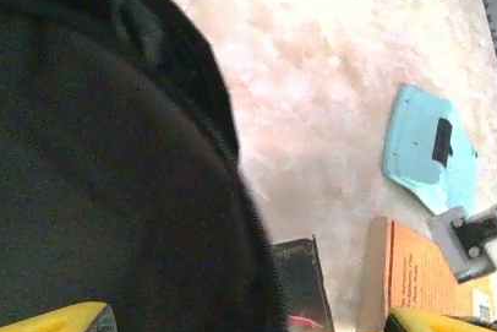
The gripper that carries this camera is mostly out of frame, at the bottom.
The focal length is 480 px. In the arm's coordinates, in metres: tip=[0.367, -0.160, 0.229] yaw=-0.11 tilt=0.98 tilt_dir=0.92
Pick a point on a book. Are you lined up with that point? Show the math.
Book: at (298, 265)
Where the gripper would land if it went straight down: (8, 322)
Gap right in the picture ≈ 0.200 m
Gap up in the picture ≈ 0.044 m
Picture right, in the arm's axes = (cos(yaw), sin(yaw)) = (cos(-0.11), sin(-0.11)) = (0.994, -0.110)
Picture up, in the arm's axes = (-sin(yaw), cos(yaw)) = (0.110, 0.994)
Move = gap right · picture right + gap up · picture up = 0.200 · (0.994, -0.110) + 0.044 · (0.110, 0.994) = (0.204, 0.022) m
New position = tip + move = (0.367, -0.160) + (0.204, 0.022) = (0.571, -0.138) m
Distance to move = √(0.204² + 0.022²) = 0.205 m
Lined up (within 0.02 m)? 0.205 ≥ 0.02, so no
